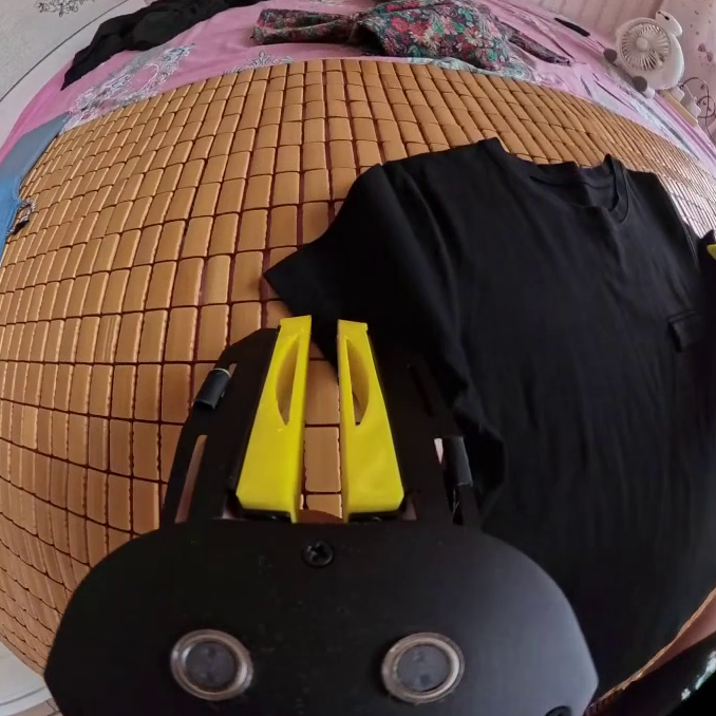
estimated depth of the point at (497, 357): 19 centimetres.
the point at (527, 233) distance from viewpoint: 21 centimetres.
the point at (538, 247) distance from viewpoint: 21 centimetres.
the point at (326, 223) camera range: 21 centimetres.
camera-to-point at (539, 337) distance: 19 centimetres.
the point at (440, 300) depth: 19 centimetres.
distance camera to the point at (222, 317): 19 centimetres.
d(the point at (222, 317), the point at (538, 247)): 25 centimetres.
